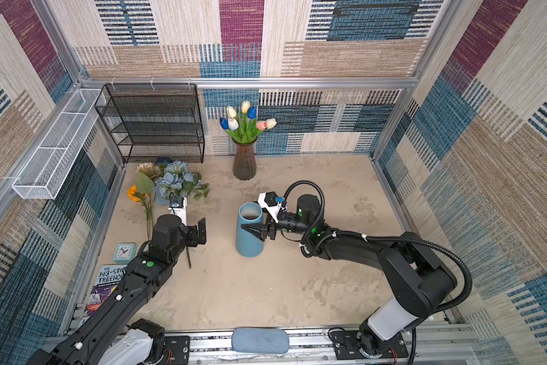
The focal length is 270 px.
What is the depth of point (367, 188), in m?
1.129
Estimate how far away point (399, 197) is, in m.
1.130
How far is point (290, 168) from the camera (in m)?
1.210
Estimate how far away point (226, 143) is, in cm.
122.7
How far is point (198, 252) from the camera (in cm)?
94.0
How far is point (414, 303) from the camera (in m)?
0.473
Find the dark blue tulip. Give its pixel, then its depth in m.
(251, 112), 0.949 m
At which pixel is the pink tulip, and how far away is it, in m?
(261, 125), 0.924 m
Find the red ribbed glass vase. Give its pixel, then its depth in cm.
(245, 157), 106.0 cm
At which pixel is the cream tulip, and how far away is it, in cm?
(231, 112), 97.0 cm
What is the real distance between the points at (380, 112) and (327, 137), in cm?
23.2
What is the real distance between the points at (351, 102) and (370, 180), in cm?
34.6
